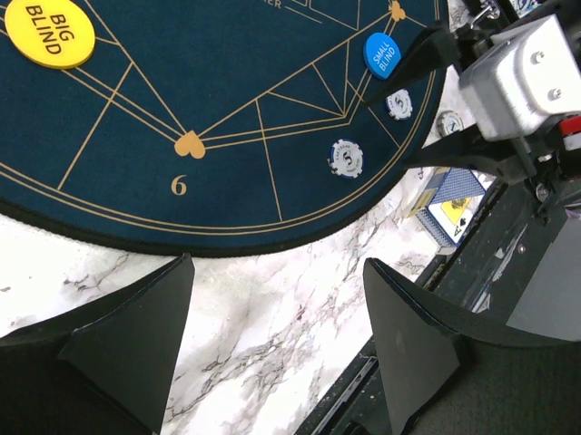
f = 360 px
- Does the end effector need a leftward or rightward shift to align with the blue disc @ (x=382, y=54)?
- Right
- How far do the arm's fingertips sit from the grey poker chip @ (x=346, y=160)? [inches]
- Roughly 8.8 inches
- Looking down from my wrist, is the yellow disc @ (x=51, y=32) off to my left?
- Yes
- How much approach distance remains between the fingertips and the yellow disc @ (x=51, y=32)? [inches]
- Roughly 6.7 inches
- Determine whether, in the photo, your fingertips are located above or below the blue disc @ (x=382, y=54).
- Below
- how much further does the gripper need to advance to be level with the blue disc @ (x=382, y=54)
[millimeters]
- Roughly 300 millimeters
